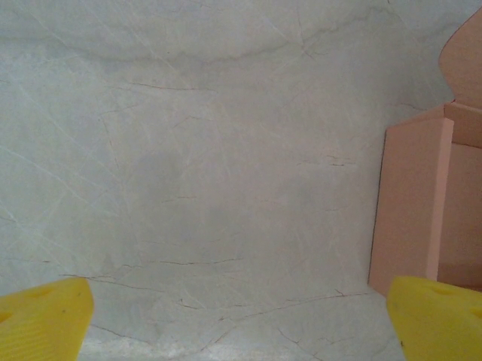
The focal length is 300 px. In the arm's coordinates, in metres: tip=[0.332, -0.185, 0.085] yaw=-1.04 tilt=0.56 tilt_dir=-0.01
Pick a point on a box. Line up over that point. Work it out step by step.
Box: at (414, 204)
Spot straight below the gripper: (198, 250)
Error right in the image ≈ 0.111 m
Error up in the image ≈ 0.024 m
Image right, in the arm's axes = (cos(yaw), sin(yaw)) = (cos(-1.04), sin(-1.04)) = (0.506, -0.862)
Image up, in the arm's axes = (-sin(yaw), cos(yaw)) = (0.862, 0.506)
Move = error right × image right + error up × image up = 0.111 × (0.506, -0.862) + 0.024 × (0.862, 0.506) = (0.077, -0.084) m
Goal = tip + move = (0.332, -0.185) + (0.077, -0.084) = (0.409, -0.269) m
Distance to move = √(0.077² + (-0.084)²) = 0.114 m
Lined up to begin with (within 0.02 m)? 0.114 ≥ 0.02, so no
